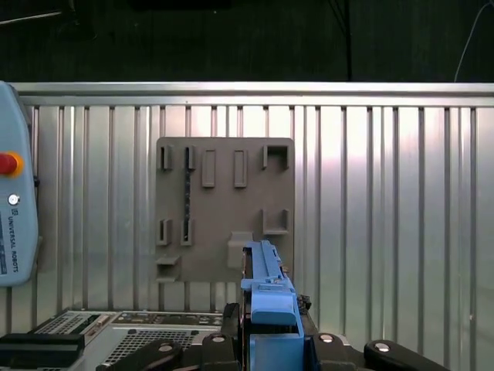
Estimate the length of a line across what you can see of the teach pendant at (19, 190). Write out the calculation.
Real size ≈ 26.9 cm
Edge pixels: (19, 97), (19, 284)
Size in pixels = 284 - 97 = 187 px
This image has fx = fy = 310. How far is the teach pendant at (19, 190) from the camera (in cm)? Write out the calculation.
Distance = focal length · real size / size in pixels = 310 · 26.9 / 187 = 44.6 cm
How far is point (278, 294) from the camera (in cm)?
13.2
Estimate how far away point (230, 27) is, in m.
1.27
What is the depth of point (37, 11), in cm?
118.9
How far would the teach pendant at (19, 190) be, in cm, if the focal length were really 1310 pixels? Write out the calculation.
Distance = focal length · real size / size in pixels = 1310 · 26.9 / 187 = 188.4 cm
